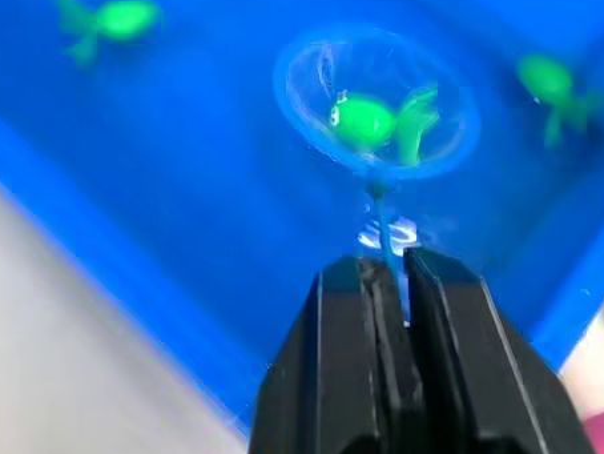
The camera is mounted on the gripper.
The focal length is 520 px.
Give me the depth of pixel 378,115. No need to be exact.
The depth is 19 centimetres.
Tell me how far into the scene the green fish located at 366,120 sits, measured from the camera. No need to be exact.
It's 19 centimetres away.
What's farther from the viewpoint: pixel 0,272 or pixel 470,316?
I'd go with pixel 0,272.
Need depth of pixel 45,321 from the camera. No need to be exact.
Maybe 18 centimetres.
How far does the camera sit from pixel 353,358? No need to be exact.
Around 6 centimetres.
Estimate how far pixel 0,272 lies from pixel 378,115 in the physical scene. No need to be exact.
Close to 14 centimetres.
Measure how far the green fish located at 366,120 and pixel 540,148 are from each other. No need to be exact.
Close to 7 centimetres.
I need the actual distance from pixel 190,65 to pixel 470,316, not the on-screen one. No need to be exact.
It's about 17 centimetres.
